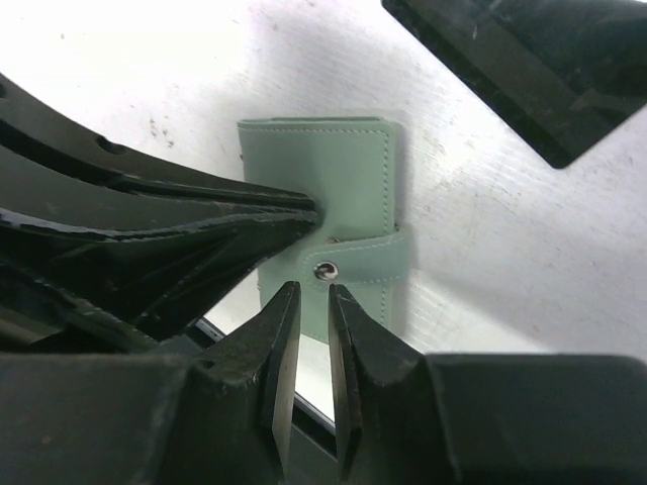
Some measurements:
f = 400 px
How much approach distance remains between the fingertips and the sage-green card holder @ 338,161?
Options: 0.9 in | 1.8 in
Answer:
1.8 in
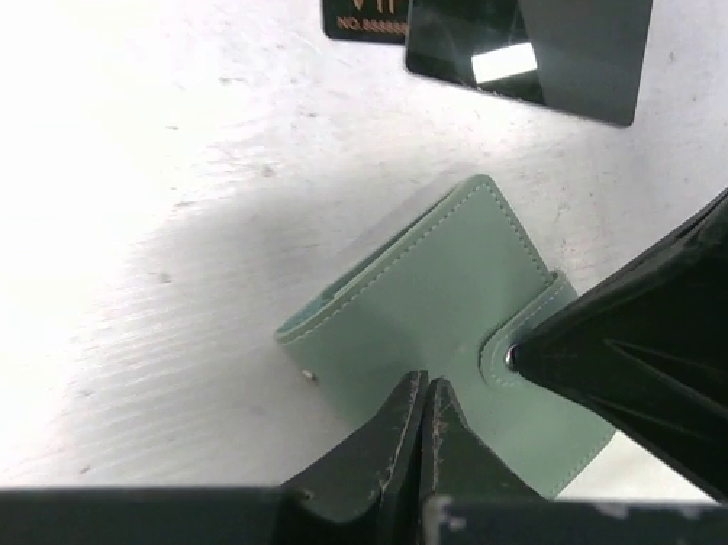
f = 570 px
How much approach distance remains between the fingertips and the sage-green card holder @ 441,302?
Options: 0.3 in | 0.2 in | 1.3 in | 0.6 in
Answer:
1.3 in
